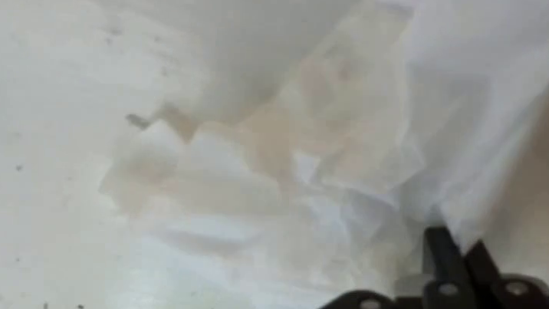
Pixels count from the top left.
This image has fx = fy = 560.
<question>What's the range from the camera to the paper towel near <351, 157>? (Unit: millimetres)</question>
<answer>Estimated at 155 millimetres.</answer>
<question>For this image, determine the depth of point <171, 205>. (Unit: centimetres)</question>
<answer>I'd estimate 17.0 centimetres.</answer>
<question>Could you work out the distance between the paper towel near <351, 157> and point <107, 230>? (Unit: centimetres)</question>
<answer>8.0 centimetres or so.</answer>
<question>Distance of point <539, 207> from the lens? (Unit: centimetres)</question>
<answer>Somewhere near 18.0 centimetres.</answer>
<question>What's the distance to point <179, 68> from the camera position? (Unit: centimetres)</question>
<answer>About 15.9 centimetres from the camera.</answer>
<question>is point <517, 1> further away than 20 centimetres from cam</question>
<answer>No.</answer>
